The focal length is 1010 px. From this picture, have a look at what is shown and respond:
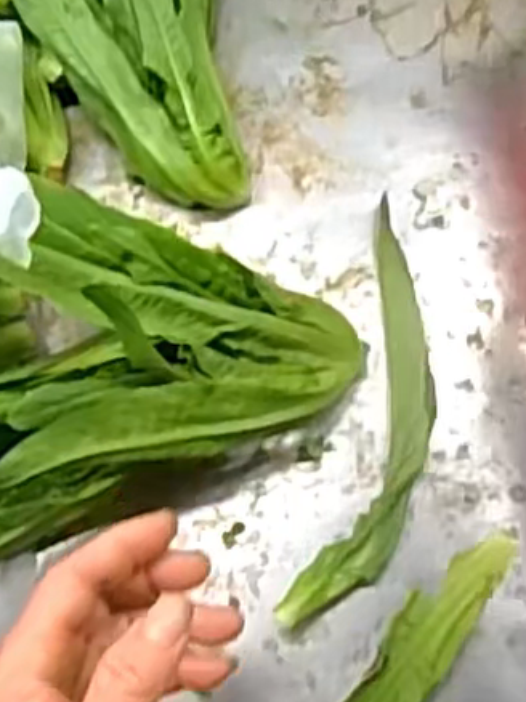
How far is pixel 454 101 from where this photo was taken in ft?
1.921

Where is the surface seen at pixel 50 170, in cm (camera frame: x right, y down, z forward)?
(-11.6, -9.9, 55.6)

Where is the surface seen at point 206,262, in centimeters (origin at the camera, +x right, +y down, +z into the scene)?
(-2.6, -4.2, 47.5)

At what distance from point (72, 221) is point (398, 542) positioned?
0.227 metres

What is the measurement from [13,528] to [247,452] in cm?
12.8

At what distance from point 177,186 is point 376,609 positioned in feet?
0.800

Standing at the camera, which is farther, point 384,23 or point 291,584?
point 384,23

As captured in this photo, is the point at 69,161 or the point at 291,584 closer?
the point at 291,584

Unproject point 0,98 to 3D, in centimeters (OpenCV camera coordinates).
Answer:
(-12.4, -12.0, 48.2)

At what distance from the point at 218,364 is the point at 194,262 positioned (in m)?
0.051

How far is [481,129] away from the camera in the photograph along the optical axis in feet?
1.906

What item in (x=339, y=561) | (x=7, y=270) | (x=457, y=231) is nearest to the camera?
(x=7, y=270)

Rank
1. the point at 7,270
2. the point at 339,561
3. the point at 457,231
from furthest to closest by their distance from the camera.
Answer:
the point at 457,231 > the point at 339,561 > the point at 7,270

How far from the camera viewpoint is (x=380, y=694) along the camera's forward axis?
49.2cm

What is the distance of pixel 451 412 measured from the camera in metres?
0.536

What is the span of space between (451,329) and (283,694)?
0.697 feet

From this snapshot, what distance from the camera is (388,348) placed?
1.791 feet

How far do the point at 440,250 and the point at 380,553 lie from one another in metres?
0.171

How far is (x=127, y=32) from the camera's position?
1.818ft

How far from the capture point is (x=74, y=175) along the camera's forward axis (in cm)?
58.4

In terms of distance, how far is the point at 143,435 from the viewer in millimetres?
470

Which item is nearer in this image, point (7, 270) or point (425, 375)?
point (7, 270)

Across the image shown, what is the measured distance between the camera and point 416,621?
1.648 ft
